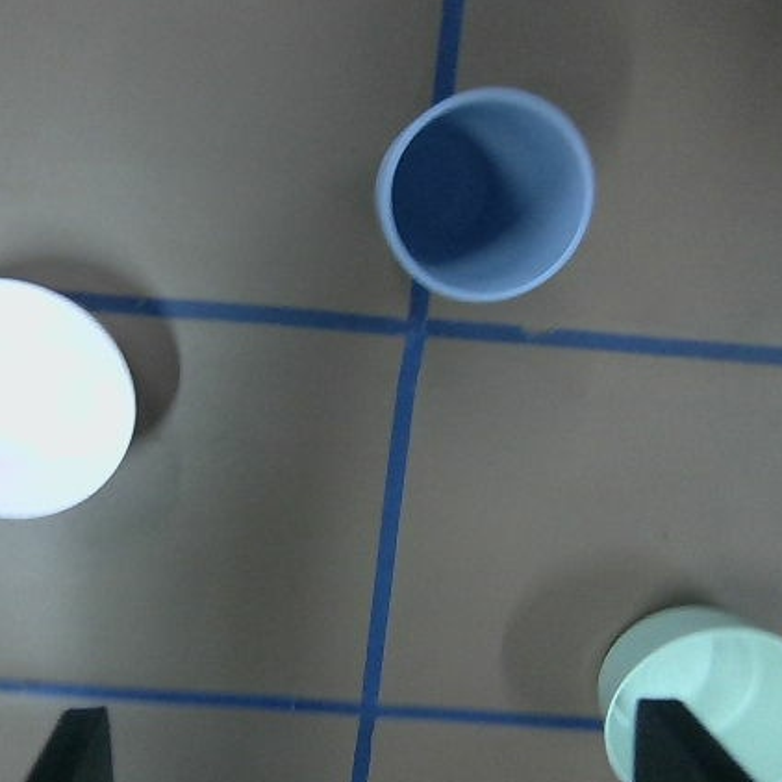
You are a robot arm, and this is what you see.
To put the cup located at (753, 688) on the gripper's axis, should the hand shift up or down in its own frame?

down

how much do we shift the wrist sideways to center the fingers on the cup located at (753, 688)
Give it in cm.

25.6 centimeters to the right

